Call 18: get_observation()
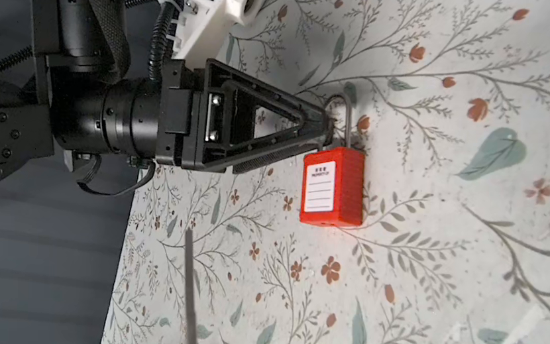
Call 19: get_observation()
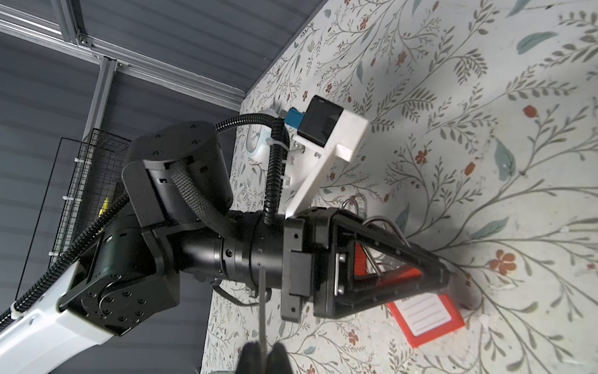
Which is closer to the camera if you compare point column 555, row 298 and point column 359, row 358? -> Point column 555, row 298
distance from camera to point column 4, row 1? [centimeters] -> 63.4 centimeters
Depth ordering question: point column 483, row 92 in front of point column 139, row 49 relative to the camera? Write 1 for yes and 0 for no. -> 1
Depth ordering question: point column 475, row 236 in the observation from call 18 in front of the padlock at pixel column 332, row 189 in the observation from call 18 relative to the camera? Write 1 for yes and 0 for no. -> 1
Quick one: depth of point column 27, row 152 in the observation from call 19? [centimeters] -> 65.5 centimeters
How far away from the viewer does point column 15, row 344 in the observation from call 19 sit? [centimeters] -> 22.2 centimeters
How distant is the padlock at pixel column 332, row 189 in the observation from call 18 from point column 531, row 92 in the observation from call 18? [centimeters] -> 11.5 centimeters
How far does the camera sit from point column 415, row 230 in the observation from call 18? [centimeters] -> 26.7 centimeters
